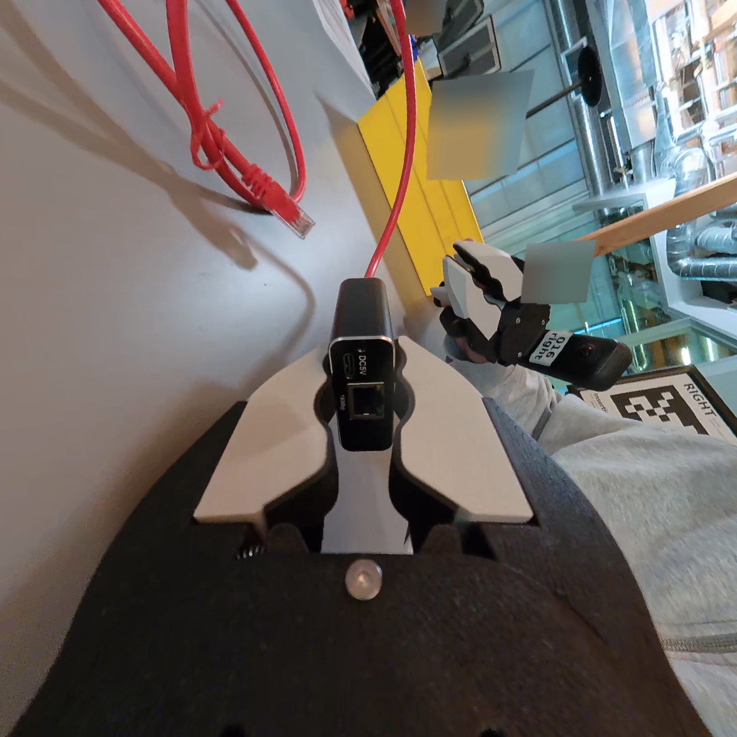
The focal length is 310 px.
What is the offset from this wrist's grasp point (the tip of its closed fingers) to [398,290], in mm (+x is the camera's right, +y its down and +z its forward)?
(37, -84, 223)

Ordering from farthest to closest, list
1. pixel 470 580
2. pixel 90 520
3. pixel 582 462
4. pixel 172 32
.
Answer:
pixel 582 462 > pixel 172 32 > pixel 90 520 > pixel 470 580

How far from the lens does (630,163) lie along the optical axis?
4.339m

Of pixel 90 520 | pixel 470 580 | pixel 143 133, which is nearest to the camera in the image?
pixel 470 580

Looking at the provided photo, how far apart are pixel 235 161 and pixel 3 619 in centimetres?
16.6

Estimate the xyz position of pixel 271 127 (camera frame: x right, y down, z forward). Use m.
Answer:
(-0.069, -0.171, 0.220)

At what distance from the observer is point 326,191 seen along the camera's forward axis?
0.272 metres

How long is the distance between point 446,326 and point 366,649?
0.898 ft

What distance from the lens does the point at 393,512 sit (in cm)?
20.4

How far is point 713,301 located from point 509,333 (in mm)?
4724

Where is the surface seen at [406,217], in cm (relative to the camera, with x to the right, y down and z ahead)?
(5.6, -22.1, 45.4)

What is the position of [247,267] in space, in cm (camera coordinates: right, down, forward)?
(-6.0, -5.0, 15.4)

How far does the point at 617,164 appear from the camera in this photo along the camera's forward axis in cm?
444.0

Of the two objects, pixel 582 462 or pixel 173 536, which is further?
pixel 582 462

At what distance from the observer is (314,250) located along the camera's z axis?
219 mm

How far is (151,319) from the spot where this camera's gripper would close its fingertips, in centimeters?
8.2

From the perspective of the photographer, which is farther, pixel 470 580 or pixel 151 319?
pixel 151 319

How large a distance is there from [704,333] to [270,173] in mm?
4387

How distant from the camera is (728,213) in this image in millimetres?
2360

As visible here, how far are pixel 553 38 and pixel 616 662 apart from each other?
770.9cm

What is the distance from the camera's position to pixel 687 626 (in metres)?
0.234

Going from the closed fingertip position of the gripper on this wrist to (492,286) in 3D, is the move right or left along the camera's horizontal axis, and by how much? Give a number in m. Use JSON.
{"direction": "right", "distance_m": 0.112}

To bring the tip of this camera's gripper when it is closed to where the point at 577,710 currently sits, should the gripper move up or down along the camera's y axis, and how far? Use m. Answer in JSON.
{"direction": "down", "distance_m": 0.051}

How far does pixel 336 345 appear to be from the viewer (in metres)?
0.100

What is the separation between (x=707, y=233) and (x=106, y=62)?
4.541 meters

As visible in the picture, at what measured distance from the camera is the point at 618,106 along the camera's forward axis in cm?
392.4
